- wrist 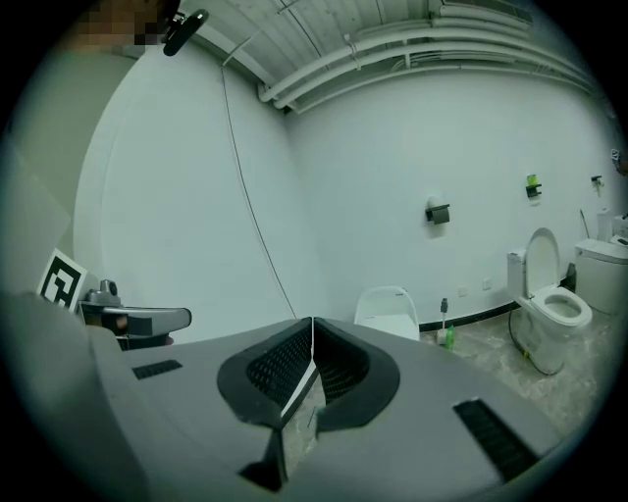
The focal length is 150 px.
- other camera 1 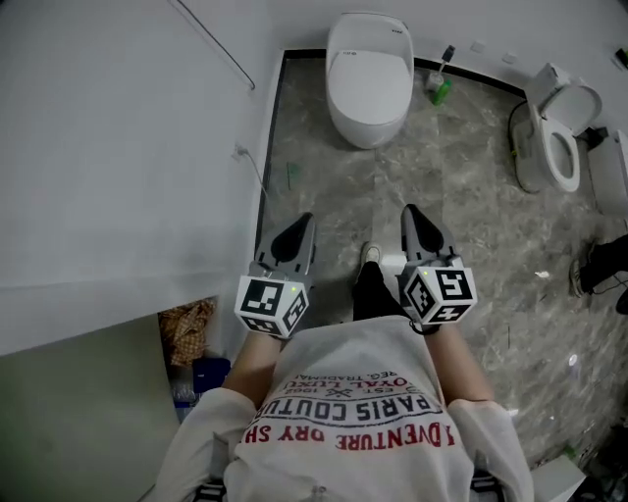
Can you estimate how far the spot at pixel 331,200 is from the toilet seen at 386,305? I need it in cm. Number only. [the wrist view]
101.7

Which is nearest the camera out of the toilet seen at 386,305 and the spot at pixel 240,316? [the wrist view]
spot at pixel 240,316

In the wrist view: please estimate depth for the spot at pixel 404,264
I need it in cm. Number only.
116.5

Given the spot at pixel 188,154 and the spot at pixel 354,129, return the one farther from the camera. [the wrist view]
spot at pixel 354,129

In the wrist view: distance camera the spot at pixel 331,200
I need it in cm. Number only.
137.3

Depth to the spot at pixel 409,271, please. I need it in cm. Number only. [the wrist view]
115.2

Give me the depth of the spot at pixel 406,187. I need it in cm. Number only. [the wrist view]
107.6

